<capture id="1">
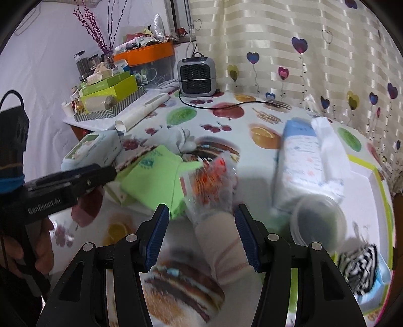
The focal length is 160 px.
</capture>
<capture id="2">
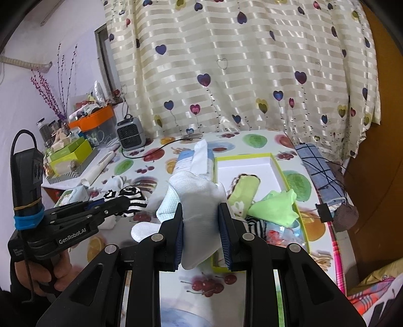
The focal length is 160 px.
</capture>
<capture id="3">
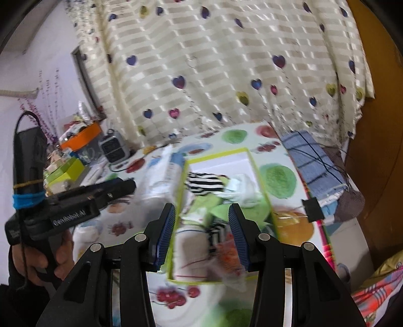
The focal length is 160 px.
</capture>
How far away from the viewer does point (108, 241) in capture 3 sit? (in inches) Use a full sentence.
Point (108, 241) in capture 3 has a depth from the camera of 11.0 inches.
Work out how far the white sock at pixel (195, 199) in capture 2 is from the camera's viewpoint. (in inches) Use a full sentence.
The depth of the white sock at pixel (195, 199) in capture 2 is 4.3 inches.
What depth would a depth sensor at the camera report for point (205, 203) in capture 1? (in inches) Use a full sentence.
The depth of point (205, 203) in capture 1 is 5.7 inches.
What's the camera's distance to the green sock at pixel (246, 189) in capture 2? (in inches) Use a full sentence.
The green sock at pixel (246, 189) in capture 2 lies at roughly 11.4 inches from the camera.
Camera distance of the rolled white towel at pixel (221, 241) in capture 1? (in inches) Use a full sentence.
From the lens, the rolled white towel at pixel (221, 241) in capture 1 is about 5.0 inches away.
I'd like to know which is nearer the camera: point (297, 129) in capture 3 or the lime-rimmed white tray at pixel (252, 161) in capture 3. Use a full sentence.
In the depth comparison of point (297, 129) in capture 3 and the lime-rimmed white tray at pixel (252, 161) in capture 3, the closer one is the lime-rimmed white tray at pixel (252, 161) in capture 3.
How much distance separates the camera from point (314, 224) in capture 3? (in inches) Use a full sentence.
From where the picture was taken, point (314, 224) in capture 3 is about 7.2 inches away.
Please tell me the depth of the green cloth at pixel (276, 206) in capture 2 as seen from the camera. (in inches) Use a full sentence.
The green cloth at pixel (276, 206) in capture 2 has a depth from the camera of 9.3 inches.
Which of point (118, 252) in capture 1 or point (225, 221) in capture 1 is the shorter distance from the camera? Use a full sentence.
Looking at point (118, 252) in capture 1 and point (225, 221) in capture 1, the camera sits closer to point (118, 252) in capture 1.
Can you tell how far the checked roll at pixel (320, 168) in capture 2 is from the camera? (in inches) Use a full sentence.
The checked roll at pixel (320, 168) in capture 2 lies at roughly 21.6 inches from the camera.
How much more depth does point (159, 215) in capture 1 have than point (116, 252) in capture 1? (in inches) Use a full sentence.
The distance from the camera to point (159, 215) in capture 1 exceeds that to point (116, 252) in capture 1 by 1.5 inches.
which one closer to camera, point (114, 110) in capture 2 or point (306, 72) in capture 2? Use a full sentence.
Out of point (114, 110) in capture 2 and point (306, 72) in capture 2, closest to the camera is point (306, 72) in capture 2.
